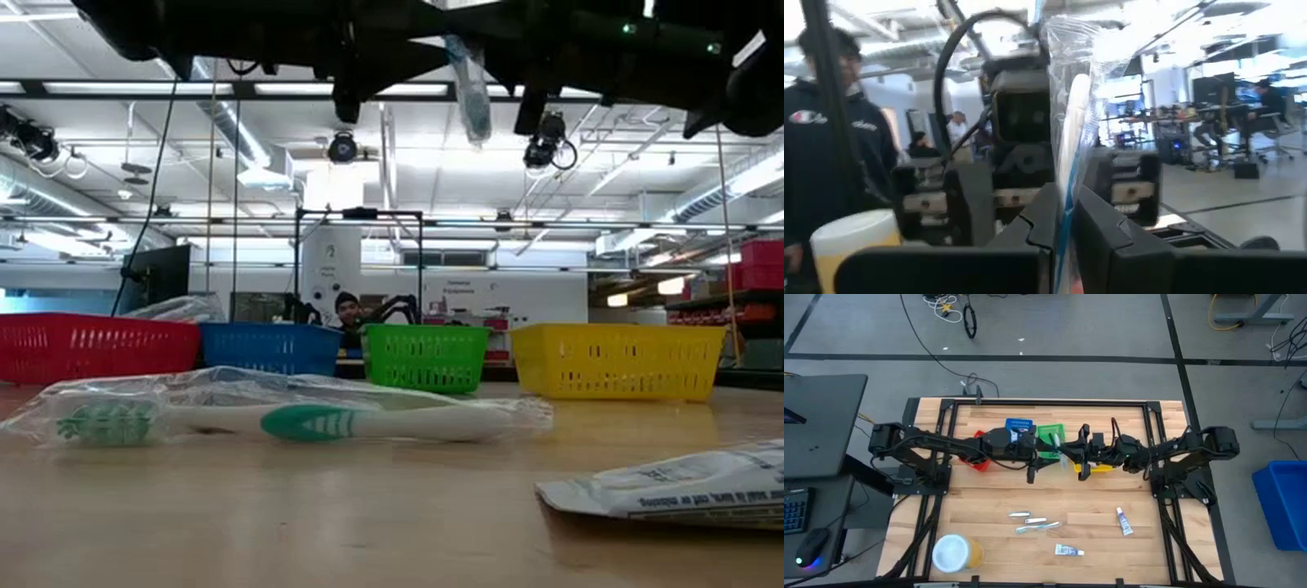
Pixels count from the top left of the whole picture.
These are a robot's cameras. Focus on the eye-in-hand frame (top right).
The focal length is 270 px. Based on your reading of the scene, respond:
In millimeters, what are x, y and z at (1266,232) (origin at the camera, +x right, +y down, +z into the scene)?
(1830, 684, 2139)

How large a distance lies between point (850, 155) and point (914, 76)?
4.405 metres

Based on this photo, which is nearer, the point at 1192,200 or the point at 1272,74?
the point at 1192,200

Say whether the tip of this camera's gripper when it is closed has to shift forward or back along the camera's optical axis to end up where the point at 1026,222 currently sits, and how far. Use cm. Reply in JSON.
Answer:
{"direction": "back", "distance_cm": 3.8}

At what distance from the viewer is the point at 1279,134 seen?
3.956 meters

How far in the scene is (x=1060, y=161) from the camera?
98 mm

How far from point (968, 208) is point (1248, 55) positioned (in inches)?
214.72

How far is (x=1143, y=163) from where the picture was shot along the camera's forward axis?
0.178 m

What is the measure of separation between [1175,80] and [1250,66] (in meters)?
1.075

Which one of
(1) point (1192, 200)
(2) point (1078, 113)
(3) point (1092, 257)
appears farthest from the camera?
(1) point (1192, 200)

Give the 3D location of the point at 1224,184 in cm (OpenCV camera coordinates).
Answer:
(234.1, 45.5, 337.0)

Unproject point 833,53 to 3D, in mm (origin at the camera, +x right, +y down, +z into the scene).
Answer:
(-417, -190, 520)

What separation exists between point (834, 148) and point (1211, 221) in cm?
288.0

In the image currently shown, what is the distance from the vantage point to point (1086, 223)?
0.079 metres

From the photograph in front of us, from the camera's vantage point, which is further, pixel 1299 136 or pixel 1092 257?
pixel 1299 136

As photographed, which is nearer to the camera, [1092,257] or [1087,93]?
[1092,257]

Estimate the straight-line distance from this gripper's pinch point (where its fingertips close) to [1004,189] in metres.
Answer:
0.085

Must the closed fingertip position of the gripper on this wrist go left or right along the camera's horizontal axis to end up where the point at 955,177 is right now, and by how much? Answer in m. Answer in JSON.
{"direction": "left", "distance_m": 0.064}

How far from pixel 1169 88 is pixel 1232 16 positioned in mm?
1446

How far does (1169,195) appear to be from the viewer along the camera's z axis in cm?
326.8

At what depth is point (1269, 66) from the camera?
401.5 centimetres

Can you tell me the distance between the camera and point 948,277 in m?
0.034

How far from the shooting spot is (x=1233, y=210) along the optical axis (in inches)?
102.72

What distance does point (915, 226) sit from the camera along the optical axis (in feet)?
0.593

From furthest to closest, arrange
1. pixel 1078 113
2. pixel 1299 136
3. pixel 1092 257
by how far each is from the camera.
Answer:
pixel 1299 136 → pixel 1078 113 → pixel 1092 257

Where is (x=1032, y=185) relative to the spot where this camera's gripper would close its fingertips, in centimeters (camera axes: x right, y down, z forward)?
(-1.8, 0.7, 7.6)

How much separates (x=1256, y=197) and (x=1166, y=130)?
199.2 centimetres
